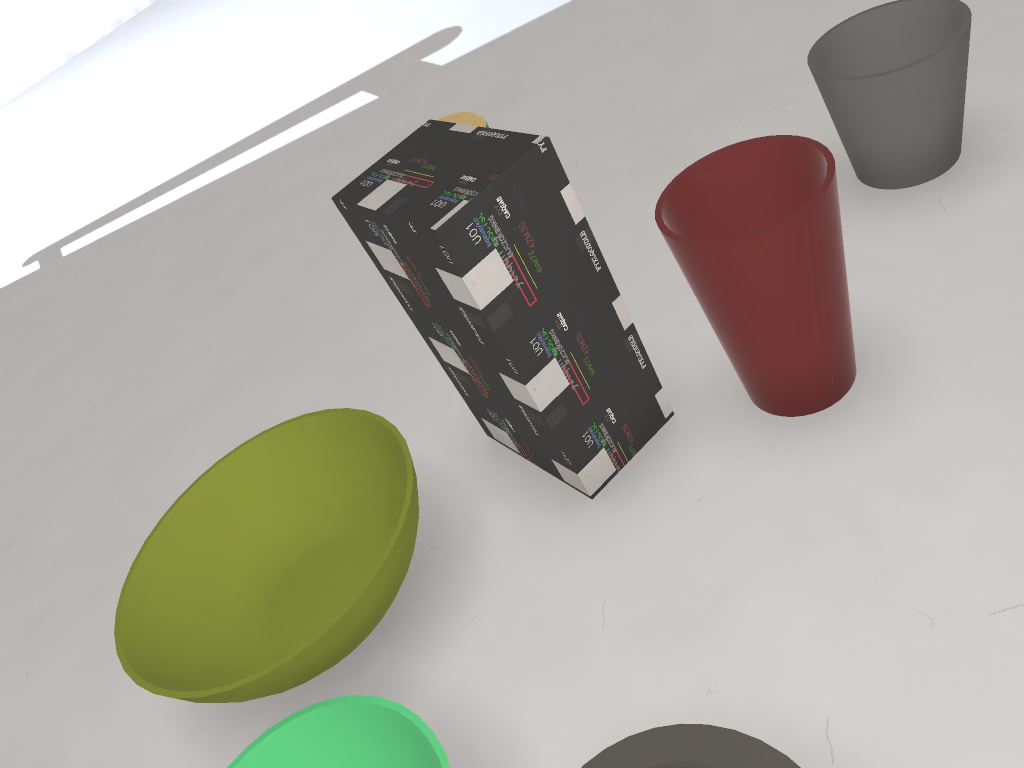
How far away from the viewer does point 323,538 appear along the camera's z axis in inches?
19.05

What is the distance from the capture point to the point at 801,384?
0.392 metres

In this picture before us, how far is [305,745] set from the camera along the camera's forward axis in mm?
366

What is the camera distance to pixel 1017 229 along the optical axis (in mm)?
434

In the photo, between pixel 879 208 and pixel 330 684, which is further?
pixel 879 208

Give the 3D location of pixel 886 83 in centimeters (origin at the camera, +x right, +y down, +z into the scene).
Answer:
(18.9, -15.1, 44.2)

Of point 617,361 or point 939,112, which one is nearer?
point 617,361

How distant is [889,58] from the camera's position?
0.503 metres

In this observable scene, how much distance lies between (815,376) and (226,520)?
1.046 ft

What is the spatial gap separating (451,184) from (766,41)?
449 mm

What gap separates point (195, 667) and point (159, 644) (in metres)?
0.022

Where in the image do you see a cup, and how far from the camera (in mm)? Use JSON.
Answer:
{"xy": [901, 104], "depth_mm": 450}

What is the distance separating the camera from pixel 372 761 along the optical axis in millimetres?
360

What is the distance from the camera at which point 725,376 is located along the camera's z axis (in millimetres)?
448

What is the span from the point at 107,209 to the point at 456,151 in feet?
3.050

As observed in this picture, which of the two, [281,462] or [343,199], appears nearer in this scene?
[343,199]

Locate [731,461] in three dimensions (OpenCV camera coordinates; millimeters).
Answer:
(102, 36, 407)

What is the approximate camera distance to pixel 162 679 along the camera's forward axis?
0.400m
